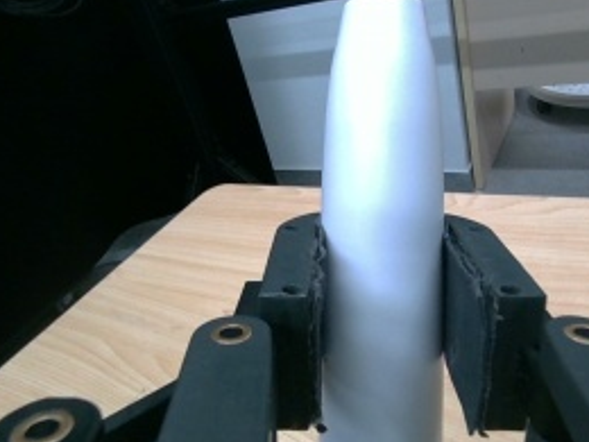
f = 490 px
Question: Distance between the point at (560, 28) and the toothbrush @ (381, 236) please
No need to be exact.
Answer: I get 128cm.

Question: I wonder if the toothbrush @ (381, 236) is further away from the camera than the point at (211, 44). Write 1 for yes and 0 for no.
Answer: 0

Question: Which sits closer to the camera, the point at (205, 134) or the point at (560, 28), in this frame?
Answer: I'd say the point at (560, 28).

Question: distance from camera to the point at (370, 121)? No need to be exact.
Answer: Looks like 9cm.

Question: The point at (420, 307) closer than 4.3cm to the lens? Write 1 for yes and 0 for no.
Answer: 0

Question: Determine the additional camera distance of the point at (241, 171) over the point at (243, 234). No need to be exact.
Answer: By about 106cm.

